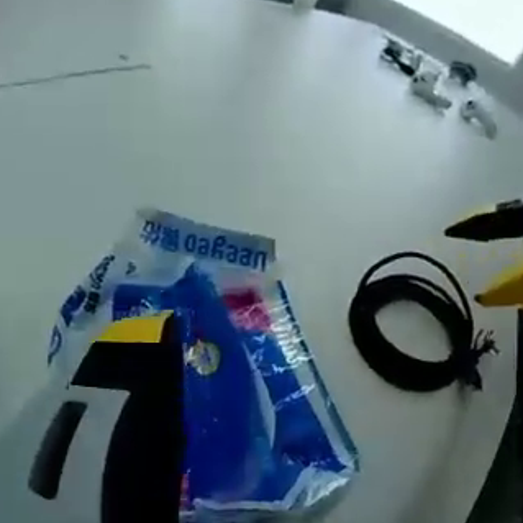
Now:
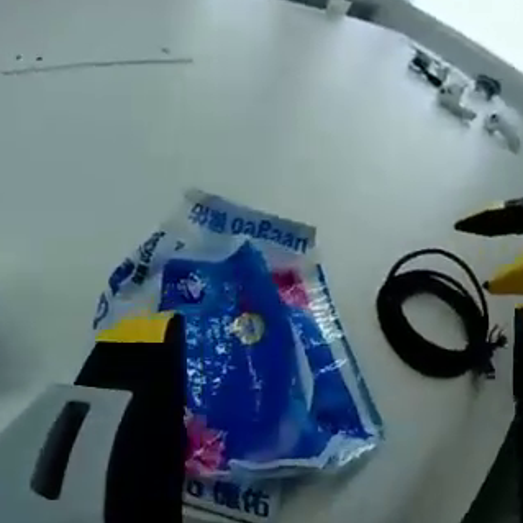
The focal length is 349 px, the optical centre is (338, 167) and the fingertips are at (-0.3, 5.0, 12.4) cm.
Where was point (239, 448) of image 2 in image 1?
[202, 486]
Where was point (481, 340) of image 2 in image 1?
[465, 347]
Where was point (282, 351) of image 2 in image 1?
[241, 382]
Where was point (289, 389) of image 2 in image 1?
[249, 424]
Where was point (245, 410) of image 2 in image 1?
[206, 446]
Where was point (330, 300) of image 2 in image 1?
[294, 320]
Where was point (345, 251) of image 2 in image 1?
[311, 260]
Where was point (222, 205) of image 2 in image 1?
[174, 222]
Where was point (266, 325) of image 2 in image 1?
[222, 354]
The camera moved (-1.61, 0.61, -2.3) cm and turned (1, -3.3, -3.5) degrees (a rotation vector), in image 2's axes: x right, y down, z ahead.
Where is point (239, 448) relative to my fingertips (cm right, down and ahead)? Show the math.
Same point in image 1: (202, 486)
Lens distortion: too large to triangulate
Depth by eye ≈ 12.0 cm
Right of the camera ≈ -4.7 cm
Down from the camera ≈ 13.3 cm
Offset = (right, down, depth) - fingertips = (-4.7, 13.3, 12.0) - (-0.3, 5.0, 12.4) = (-4.4, 8.3, -0.4) cm
Between the fingers? no
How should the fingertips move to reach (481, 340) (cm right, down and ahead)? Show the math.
Same point in image 1: (465, 347)
Lens distortion: large, but it has little effect on this depth
Without the rotation = (465, 347) rotated by (-1, 3.3, 3.5) degrees = (478, 367)
Shift in y = 367 - 340 = 27 px
Pixels from centre = 367 - 167 = 200 px
Depth = (focal length · move down - pixels from centre · move ahead) / shift = (349 · 0.61 - 200 · (-2.3)) / 27 = (212.89 - (-460)) / 27 = 672.89 / 27 = 24.9 cm
Right of the camera ≈ 11.9 cm
Down from the camera ≈ 14.5 cm
Offset = (right, down, depth) - fingertips = (11.9, 14.5, 24.9) - (-0.3, 5.0, 12.4) = (12.2, 9.5, 12.5) cm
Between the fingers? no
